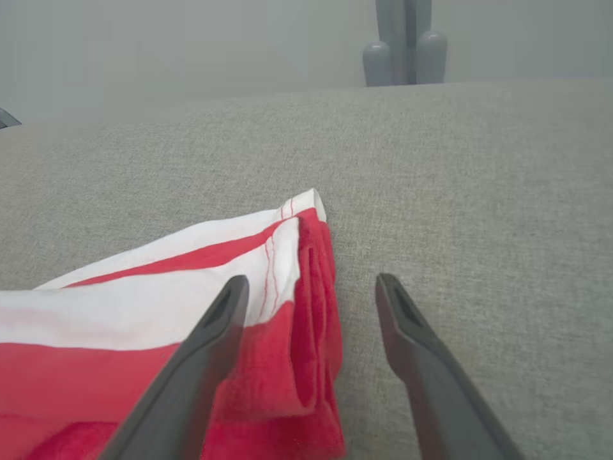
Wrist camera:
<question>How distant is the surface at (145, 41) from the surface at (560, 241)? I need it in inches. Format: JSON</question>
<answer>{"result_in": 24.8}</answer>
<question>Please verify whether the lens is less than 11 in from the surface at (435, 107). Format: JSON</question>
<answer>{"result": true}</answer>
<question>Taking the surface at (420, 258) as the closer one, how much farther is the surface at (145, 41)? I need it in inches. Format: JSON</question>
<answer>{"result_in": 14.5}</answer>
<question>distance the surface at (587, 287) and the surface at (420, 258)
I need it in inches. Format: JSON</question>
<answer>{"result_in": 2.7}</answer>
<question>Give me the range from the camera to the surface at (13, 35). I need it in inches. Format: JSON</question>
<answer>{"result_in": 22.3}</answer>
<question>Report the depth value at the surface at (587, 287). I need it in inches. Format: JSON</question>
<answer>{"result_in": 5.1}</answer>
<question>depth of the surface at (560, 241)
I need it in inches. Format: JSON</question>
<answer>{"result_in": 5.6}</answer>
